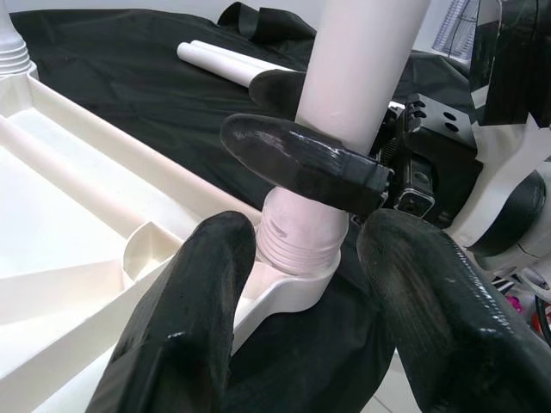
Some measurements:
[request] What is the depth value of the surface at [312, 268]?
[reply] Around 20.0 cm
[request] What is the depth value of the surface at [291, 238]?
[reply] Around 18.9 cm
[request] The surface at [422, 329] and the surface at [12, 101]: which of them is farther from the lens?
[reply] The surface at [12, 101]
[request] Find out if the surface at [47, 47] is farther than 30 cm from the camera
Reply YES or NO.
[reply] YES
[request] How much distance separates the camera from the surface at [486, 169]?
[reply] Around 13.4 cm
[request] Estimate how far the surface at [312, 268] lies from the surface at [291, 238] in the physical scene.
[reply] Around 2.5 cm
[request] What's the distance between the surface at [321, 230] and the surface at [422, 329]?
[reply] Around 11.8 cm
[request] Looking at this photo, what's the depth of the surface at [321, 230]?
[reply] Around 18.3 cm
